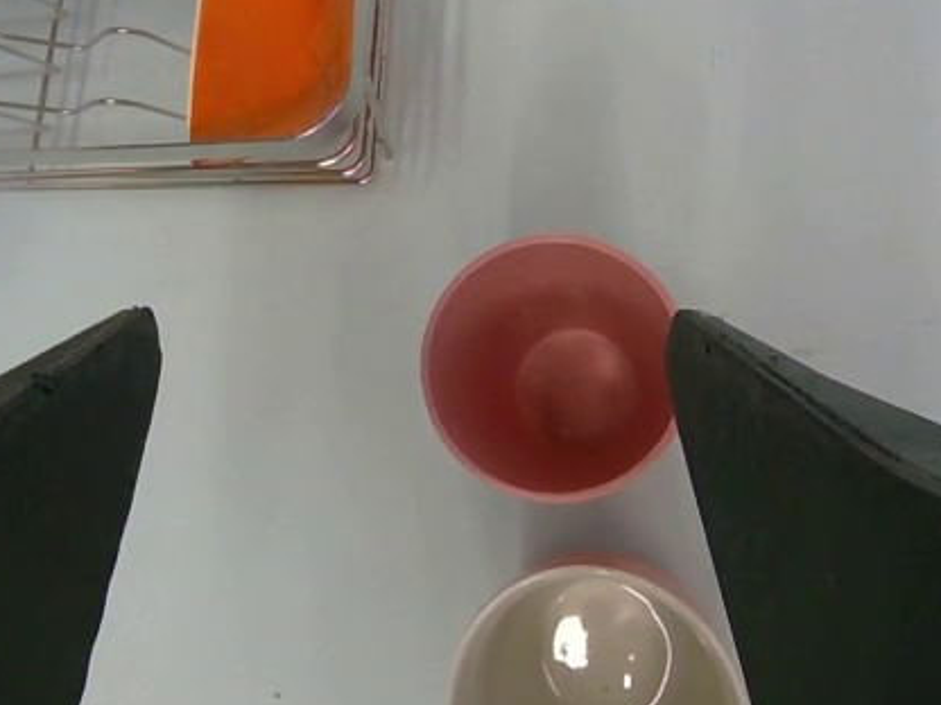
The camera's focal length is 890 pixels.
Does the orange mug at 600,679 fall inside a 100 mm radius around the gripper's fingertips? Answer yes or no.
Answer: No.
If only the gripper can move, must it move right to line up with the pink cup at 553,371? Answer yes or no.
Answer: Yes.
Answer down or up: on screen, which way is the orange mug at 600,679 from the pink cup at 553,371?
Answer: down
